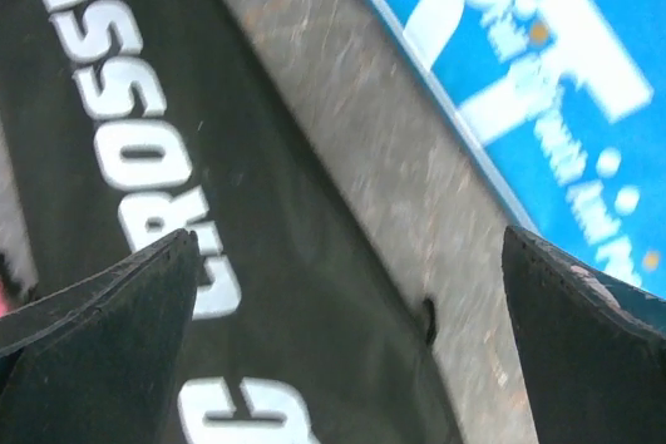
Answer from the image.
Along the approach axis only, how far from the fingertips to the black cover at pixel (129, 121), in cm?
About 15.9 centimetres.
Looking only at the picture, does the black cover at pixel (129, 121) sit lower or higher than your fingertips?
Higher.
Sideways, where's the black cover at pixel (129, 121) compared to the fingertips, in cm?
Left: 13.8 centimetres.
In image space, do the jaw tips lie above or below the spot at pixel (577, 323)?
Above.
